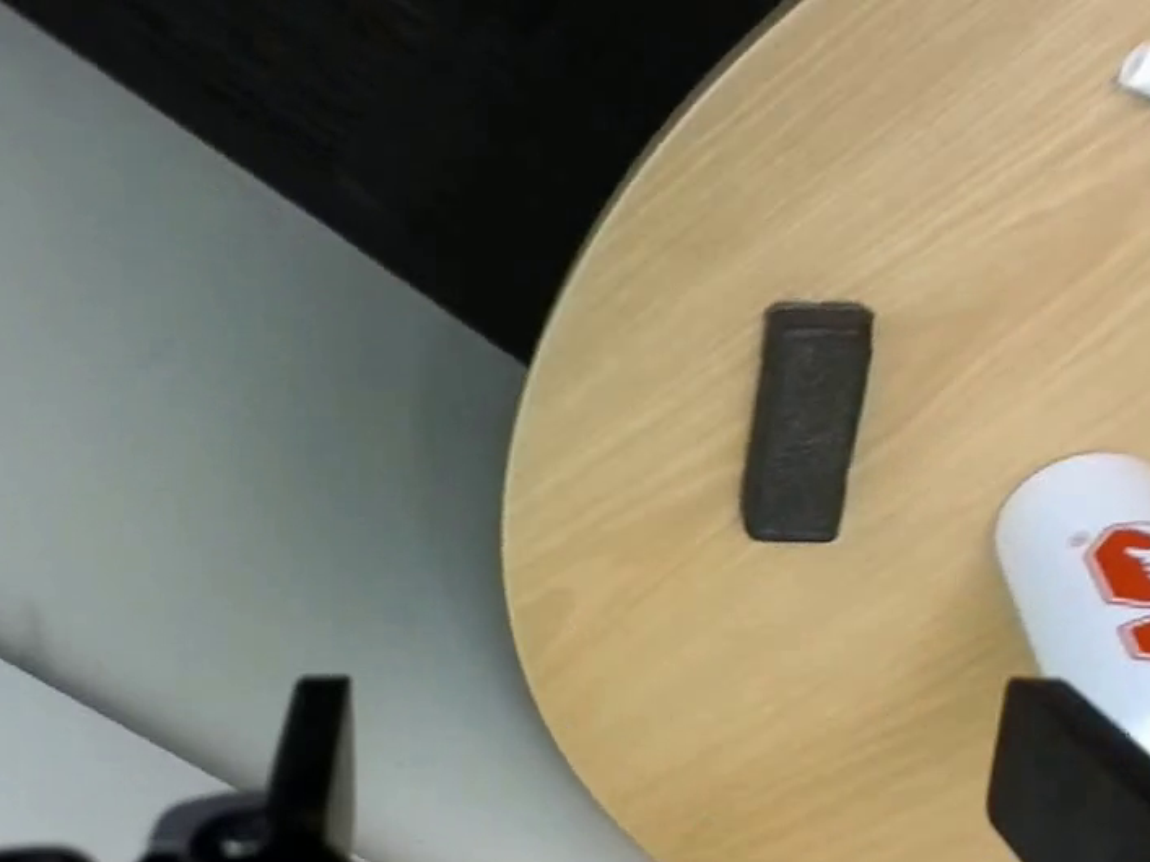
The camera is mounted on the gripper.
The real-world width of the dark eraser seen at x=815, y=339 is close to 5.1 cm.
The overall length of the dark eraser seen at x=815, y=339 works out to 12.6 cm.
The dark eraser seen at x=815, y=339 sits 58.0 cm from the camera.
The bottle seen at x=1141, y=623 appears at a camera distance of 51.3 cm.
